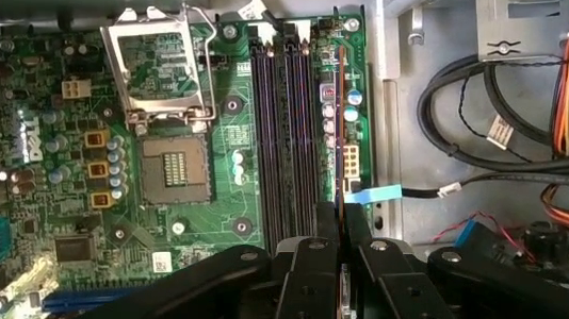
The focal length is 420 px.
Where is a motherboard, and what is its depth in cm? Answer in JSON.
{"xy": [118, 202], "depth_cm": 25.4}
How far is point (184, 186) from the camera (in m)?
0.252
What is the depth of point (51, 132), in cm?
25.1
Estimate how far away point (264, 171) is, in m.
0.249
